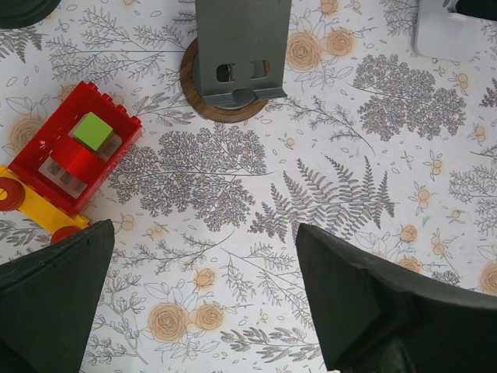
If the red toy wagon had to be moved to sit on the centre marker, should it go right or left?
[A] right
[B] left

A

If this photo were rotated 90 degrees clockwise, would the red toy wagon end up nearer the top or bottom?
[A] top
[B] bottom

A

